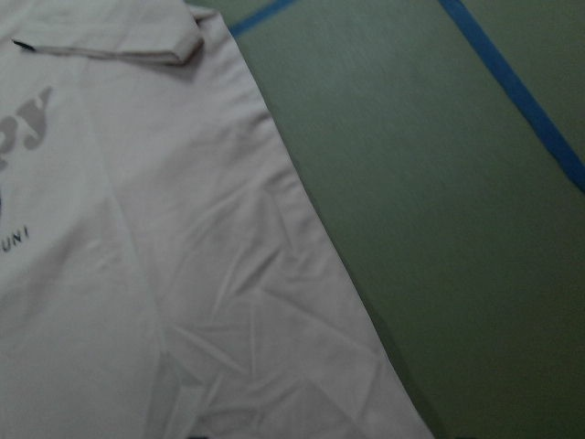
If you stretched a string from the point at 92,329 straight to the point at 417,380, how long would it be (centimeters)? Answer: 19.2 centimetres
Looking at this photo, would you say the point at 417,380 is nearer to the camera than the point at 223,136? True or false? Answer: true
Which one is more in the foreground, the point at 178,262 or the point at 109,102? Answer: the point at 178,262
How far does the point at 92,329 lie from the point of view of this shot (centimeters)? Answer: 26.0 centimetres
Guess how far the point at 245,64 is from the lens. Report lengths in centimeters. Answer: 27.8 centimetres
